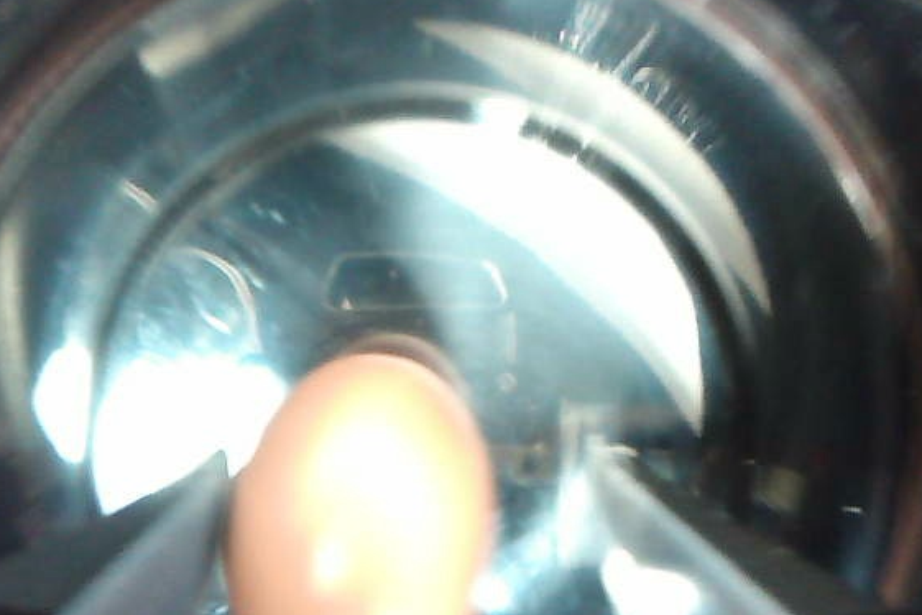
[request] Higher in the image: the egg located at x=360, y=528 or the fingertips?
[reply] The fingertips.
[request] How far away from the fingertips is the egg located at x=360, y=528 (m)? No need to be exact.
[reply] Around 0.04 meters.
